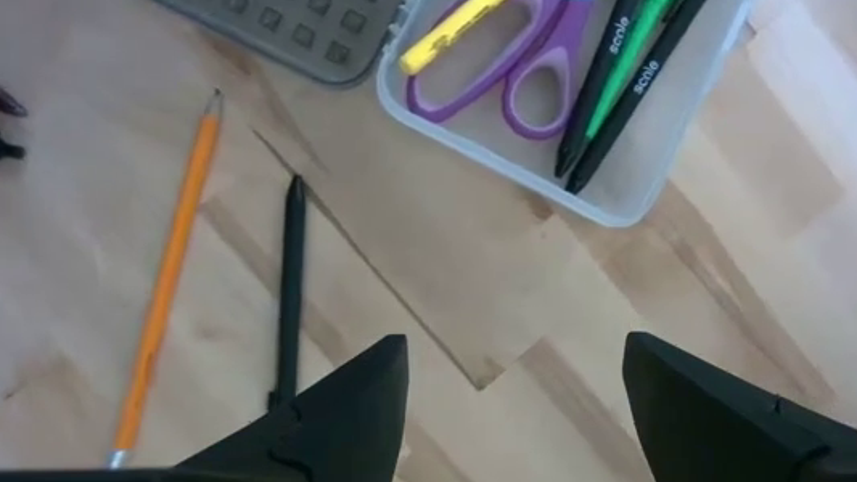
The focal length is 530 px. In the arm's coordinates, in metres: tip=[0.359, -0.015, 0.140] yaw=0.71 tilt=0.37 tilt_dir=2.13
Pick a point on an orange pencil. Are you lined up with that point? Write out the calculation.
Orange pencil: at (169, 275)
Where the gripper would land: (484, 312)
Gap right in the image ≈ -0.149 m
Gap up in the image ≈ 0.019 m
Image right, in the arm's axes = (cos(yaw), sin(yaw)) = (cos(0.71), sin(0.71)) = (0.758, 0.652)
Image up, in the arm's axes = (-sin(yaw), cos(yaw)) = (-0.652, 0.758)
Move = gap right × image right + gap up × image up = -0.149 × (0.758, 0.652) + 0.019 × (-0.652, 0.758) = (-0.125, -0.083) m
New position = tip + move = (0.359, -0.015) + (-0.125, -0.083) = (0.234, -0.098) m
Length of the move = √((-0.125)² + (-0.083)²) = 0.150 m
Lined up (within 0.02 m)? 0.150 ≥ 0.02, so no
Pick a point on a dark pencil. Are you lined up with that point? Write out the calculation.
Dark pencil: at (290, 291)
Where the gripper would land: (484, 312)
Gap right in the image ≈ -0.093 m
Gap up in the image ≈ 0.011 m
Image right, in the arm's axes = (cos(yaw), sin(yaw)) = (cos(0.71), sin(0.71)) = (0.758, 0.652)
Image up, in the arm's axes = (-sin(yaw), cos(yaw)) = (-0.652, 0.758)
Move = gap right × image right + gap up × image up = -0.093 × (0.758, 0.652) + 0.011 × (-0.652, 0.758) = (-0.078, -0.052) m
New position = tip + move = (0.359, -0.015) + (-0.078, -0.052) = (0.281, -0.067) m
Length of the move = √((-0.078)² + (-0.052)²) = 0.094 m
Lined up (within 0.02 m)? 0.094 ≥ 0.02, so no
